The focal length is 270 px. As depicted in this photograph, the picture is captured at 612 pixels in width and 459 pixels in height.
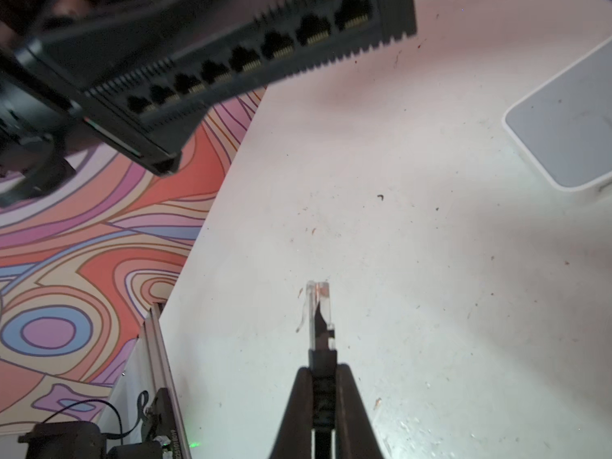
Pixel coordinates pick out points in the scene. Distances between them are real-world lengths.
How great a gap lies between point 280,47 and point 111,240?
1.816 feet

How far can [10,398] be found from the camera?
0.52 metres

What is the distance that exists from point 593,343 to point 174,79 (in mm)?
227

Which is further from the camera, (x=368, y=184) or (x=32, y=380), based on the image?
(x=32, y=380)

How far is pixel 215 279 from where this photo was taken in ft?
1.43

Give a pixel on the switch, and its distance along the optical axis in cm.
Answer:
(241,54), 10.7 cm

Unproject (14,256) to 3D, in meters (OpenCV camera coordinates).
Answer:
(-0.464, 0.041, 0.462)

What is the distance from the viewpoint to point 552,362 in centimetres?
13.7

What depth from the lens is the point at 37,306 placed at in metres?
0.50

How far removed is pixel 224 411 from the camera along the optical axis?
0.32 meters

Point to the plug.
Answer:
(320, 311)

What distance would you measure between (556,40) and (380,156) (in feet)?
0.48

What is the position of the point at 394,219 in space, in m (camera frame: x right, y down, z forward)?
(0.077, -0.008, 0.234)

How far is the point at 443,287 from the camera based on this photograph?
0.615 feet

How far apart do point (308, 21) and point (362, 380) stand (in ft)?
0.71

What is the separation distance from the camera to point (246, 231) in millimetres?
415

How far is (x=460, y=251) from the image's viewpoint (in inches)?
7.35

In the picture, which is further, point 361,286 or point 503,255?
point 361,286

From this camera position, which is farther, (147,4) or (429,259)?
(429,259)

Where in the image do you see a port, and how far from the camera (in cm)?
(279, 45), 10.3 cm
